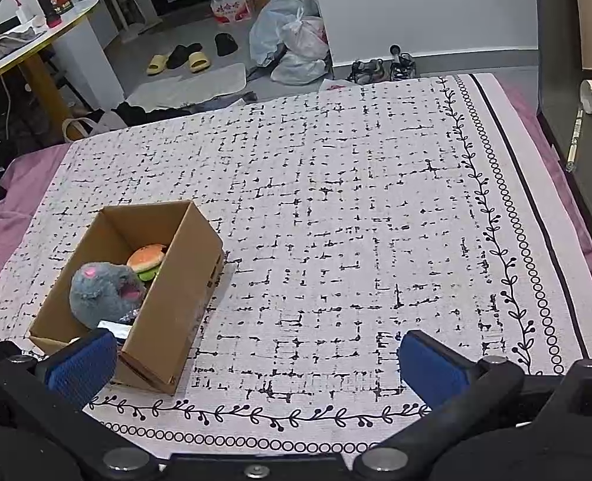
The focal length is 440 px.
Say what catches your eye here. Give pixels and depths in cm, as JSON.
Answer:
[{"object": "box", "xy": [173, 297], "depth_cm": 44.4}, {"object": "mouse", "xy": [101, 289], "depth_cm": 46.7}, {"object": "burger toy", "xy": [147, 258], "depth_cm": 54.2}]

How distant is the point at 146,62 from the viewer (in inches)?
99.22

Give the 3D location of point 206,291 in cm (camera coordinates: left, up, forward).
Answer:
(10.3, -6.0, 50.2)

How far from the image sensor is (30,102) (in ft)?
4.883

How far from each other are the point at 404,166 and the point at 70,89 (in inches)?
72.12

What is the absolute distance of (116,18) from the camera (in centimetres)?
297.6

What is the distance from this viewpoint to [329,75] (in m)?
1.761

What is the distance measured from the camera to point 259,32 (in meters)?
1.866

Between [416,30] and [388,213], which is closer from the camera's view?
[388,213]

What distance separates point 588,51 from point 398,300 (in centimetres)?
58.4

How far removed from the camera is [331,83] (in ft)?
5.360

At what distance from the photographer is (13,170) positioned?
3.126ft

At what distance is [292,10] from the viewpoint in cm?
172.9

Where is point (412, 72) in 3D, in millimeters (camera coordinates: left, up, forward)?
(-454, 633, 1551)

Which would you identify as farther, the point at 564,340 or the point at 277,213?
the point at 277,213

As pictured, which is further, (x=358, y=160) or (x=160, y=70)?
(x=160, y=70)

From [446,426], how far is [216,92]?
6.691ft

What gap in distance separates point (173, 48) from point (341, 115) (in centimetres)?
226.6
